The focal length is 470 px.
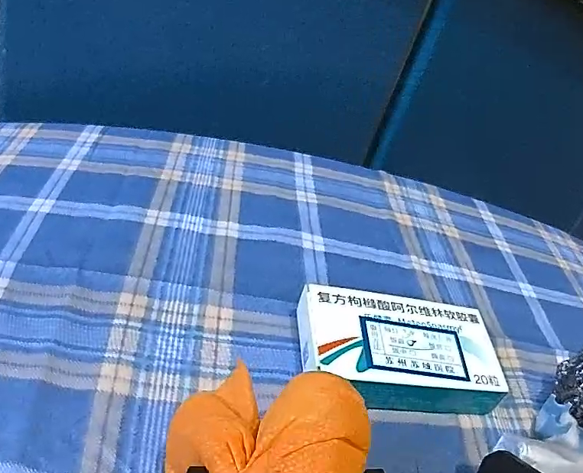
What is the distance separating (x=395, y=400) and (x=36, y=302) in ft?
0.517

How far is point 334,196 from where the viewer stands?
1.025ft

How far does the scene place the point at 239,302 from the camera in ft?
0.694

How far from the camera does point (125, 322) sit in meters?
0.185

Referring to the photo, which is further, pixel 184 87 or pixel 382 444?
pixel 184 87

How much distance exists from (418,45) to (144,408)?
0.435m

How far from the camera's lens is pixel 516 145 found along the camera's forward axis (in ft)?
1.883

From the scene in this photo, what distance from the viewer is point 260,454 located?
0.105m

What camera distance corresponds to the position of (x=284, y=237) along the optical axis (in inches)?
10.24

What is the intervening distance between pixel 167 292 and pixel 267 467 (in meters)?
0.119

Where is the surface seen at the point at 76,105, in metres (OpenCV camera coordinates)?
(-0.183, -0.124, 0.376)

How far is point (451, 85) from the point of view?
487mm

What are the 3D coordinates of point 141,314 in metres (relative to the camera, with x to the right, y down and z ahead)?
(-0.064, 0.031, 0.192)

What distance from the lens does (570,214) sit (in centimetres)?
71.8

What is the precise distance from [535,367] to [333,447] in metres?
0.179

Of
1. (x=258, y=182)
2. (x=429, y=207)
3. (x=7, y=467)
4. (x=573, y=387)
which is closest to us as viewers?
(x=7, y=467)

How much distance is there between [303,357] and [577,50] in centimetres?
55.7

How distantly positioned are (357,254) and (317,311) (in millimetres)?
83

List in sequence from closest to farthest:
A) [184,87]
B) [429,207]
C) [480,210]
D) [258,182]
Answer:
[258,182] < [429,207] < [480,210] < [184,87]

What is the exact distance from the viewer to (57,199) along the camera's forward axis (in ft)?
0.798

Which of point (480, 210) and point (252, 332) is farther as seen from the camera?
point (480, 210)

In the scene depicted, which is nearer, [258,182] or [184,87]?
[258,182]

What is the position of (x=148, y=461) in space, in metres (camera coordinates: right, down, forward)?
(-0.049, 0.073, 0.140)
